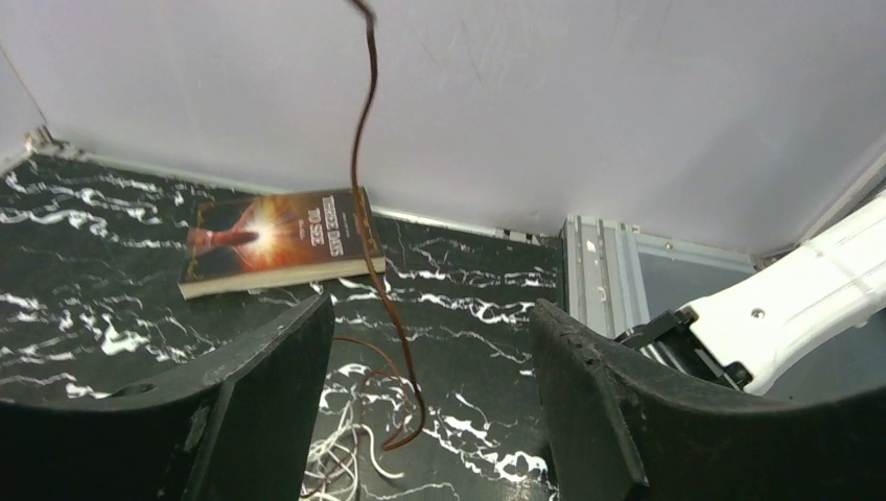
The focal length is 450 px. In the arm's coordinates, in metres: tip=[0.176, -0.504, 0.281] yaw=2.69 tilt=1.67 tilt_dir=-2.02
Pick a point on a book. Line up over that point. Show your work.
Book: at (269, 240)
Spot straight below the gripper: below the picture
Error right in the picture ≈ -0.159 m
Error up in the picture ≈ 0.279 m
Picture right, in the arm's axes = (cos(yaw), sin(yaw)) = (cos(2.69), sin(2.69)) = (-0.900, 0.436)
Picture up, in the arm's axes = (-sin(yaw), cos(yaw)) = (-0.436, -0.900)
Move = error right * picture right + error up * picture up = -0.159 * (-0.900, 0.436) + 0.279 * (-0.436, -0.900) = (0.021, -0.320) m
New position = tip + move = (0.176, -0.504) + (0.021, -0.320) = (0.197, -0.824) m
Length of the move = sqrt(0.021^2 + (-0.320)^2) = 0.321 m
Lined up to begin with (within 0.02 m)? 0.321 >= 0.02, so no
